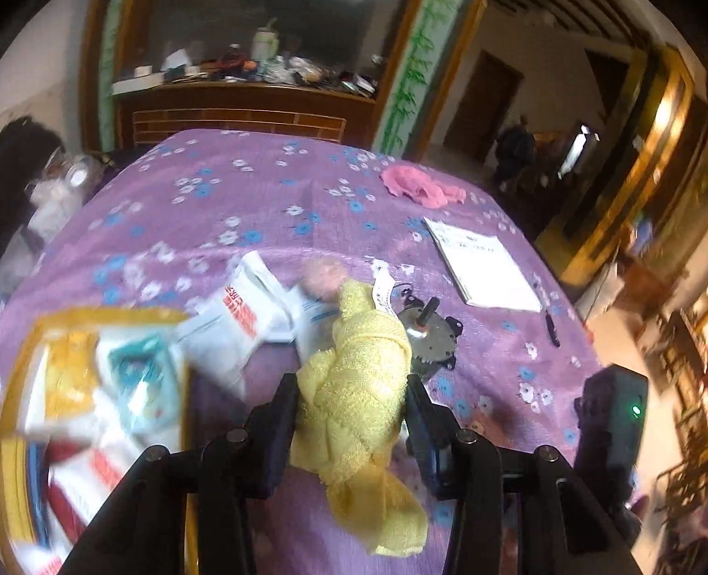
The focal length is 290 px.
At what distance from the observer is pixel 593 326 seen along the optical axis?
1.832 metres

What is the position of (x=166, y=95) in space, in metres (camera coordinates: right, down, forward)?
(-0.785, -0.840, 0.810)

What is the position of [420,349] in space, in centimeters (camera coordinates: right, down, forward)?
(5.3, 4.9, 22.0)

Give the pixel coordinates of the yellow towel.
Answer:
[354, 394]

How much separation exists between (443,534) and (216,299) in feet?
0.880

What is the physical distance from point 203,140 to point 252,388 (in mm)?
593

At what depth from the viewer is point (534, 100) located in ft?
10.899

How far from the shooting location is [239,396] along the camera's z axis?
202mm

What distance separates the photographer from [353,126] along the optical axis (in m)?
1.101

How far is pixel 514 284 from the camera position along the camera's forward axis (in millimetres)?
428

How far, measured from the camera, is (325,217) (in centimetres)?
40.7

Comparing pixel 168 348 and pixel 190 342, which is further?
pixel 168 348

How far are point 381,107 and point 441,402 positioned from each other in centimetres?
120.1

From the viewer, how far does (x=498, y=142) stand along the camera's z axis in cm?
266.8

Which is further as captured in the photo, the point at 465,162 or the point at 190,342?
the point at 465,162

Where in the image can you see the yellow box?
(9,449)

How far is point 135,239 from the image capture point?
0.924ft

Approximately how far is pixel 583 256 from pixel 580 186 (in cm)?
54.9

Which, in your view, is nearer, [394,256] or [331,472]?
[331,472]

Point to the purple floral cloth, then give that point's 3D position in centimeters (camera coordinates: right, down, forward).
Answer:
(260,194), at (-14.5, -14.8, 41.7)
